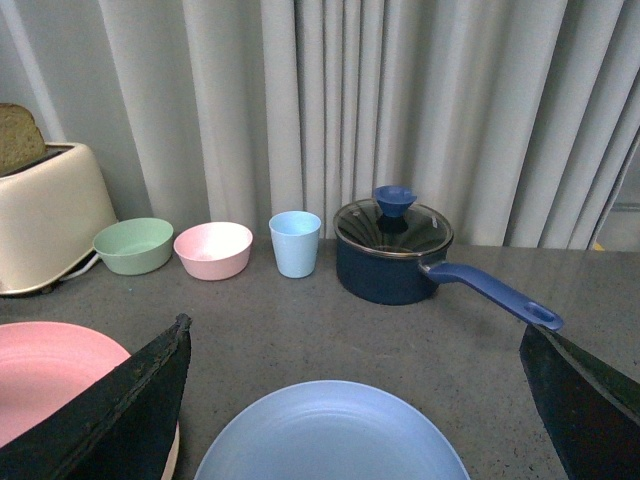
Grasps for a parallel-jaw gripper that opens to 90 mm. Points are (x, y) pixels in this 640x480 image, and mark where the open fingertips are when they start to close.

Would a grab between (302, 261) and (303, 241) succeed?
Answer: Yes

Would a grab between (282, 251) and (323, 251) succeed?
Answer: No

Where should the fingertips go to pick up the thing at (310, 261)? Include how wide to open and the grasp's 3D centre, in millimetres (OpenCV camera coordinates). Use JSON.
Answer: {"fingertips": [[268, 253], [324, 249]], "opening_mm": 81, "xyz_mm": [-34, 9, 574]}

